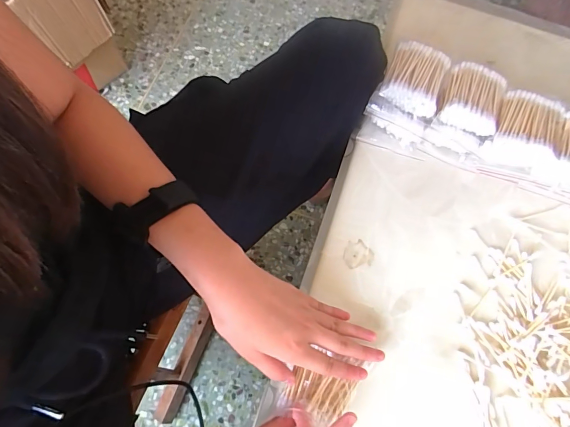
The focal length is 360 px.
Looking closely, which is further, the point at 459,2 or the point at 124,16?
the point at 124,16

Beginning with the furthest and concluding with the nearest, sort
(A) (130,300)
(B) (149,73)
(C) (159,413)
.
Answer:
(B) (149,73) > (C) (159,413) > (A) (130,300)

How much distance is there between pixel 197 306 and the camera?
2.425 feet

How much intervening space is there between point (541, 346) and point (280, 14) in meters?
1.000

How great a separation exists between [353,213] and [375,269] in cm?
6.3

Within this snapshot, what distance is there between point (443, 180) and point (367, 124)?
0.344 ft

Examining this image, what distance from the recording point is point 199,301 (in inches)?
29.25

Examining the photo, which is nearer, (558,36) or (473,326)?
(473,326)

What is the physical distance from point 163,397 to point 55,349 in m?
0.461

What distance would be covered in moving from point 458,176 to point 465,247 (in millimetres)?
82

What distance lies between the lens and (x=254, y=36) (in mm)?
982

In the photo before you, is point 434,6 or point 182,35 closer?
point 434,6

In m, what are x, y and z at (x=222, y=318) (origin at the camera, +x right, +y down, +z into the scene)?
(-0.048, 0.081, 0.280)

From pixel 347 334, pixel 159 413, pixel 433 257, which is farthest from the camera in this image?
pixel 159 413

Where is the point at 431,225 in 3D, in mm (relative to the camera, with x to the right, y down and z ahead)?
(157, 13, 391)

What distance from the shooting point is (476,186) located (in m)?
0.407

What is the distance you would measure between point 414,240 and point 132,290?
32.2 centimetres

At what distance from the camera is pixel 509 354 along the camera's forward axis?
0.346m

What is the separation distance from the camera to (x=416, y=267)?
0.375 metres

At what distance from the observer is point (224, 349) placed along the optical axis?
72.1 centimetres

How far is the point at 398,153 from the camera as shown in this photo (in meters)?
0.400

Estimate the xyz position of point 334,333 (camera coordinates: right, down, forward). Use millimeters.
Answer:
(43, 107, 321)

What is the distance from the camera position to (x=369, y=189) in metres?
0.398
